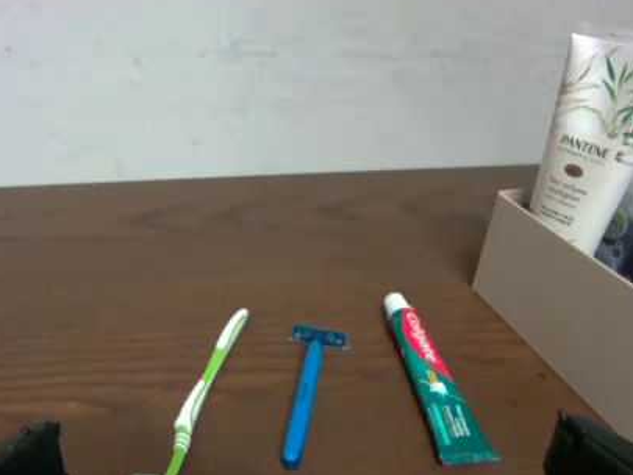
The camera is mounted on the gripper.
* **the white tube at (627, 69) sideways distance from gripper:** 193mm to the right
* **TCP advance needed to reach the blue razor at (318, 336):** 233mm
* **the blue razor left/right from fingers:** 15mm to the right
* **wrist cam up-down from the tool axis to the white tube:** 46mm up
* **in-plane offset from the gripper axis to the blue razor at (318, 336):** 15mm to the right / 134mm down
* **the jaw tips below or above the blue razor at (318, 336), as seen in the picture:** below
